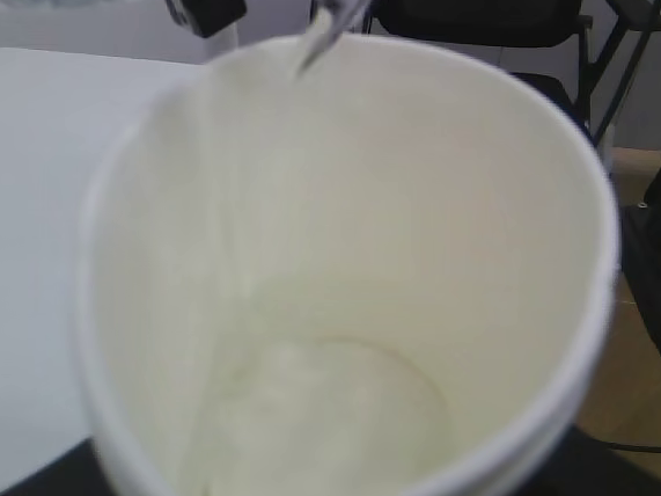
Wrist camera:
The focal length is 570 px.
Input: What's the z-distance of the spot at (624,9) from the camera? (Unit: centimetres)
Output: 123.1 centimetres
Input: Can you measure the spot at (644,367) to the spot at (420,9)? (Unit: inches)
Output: 38.6 inches
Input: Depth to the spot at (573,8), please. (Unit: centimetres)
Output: 141.4 centimetres
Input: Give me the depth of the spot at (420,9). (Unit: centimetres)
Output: 142.6 centimetres
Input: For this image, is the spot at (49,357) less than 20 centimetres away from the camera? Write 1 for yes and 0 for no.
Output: 0
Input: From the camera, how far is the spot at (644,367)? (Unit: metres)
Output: 1.245 metres
